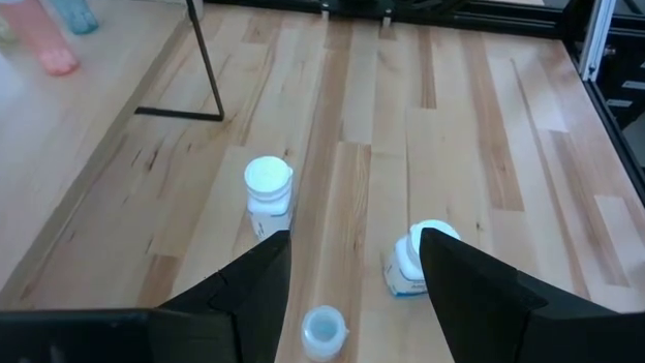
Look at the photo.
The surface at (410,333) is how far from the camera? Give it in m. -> 0.293 meters
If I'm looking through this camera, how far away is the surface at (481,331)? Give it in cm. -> 7.2 centimeters
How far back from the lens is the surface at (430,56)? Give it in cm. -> 53.7 centimeters
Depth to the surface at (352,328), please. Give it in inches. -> 11.6 inches
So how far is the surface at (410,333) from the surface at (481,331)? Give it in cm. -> 24.8 centimeters
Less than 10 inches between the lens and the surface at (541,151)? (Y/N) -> N
